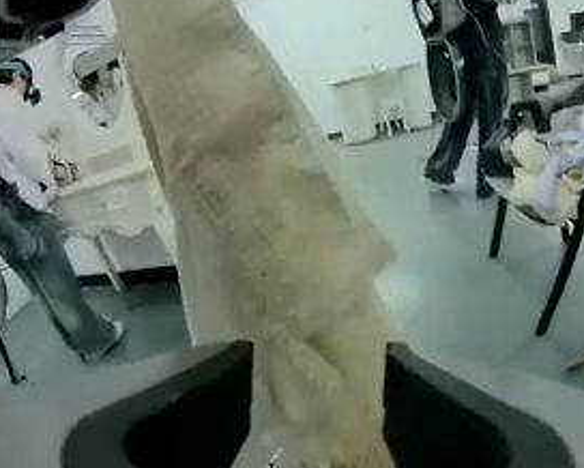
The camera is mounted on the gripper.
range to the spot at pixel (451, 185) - 1.99 m
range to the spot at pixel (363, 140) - 3.68 m
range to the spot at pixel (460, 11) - 1.23 m
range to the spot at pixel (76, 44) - 1.47 m
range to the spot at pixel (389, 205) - 2.05 m
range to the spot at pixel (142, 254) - 1.99 m
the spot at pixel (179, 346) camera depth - 1.45 m
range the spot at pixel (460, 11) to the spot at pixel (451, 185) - 1.10 m
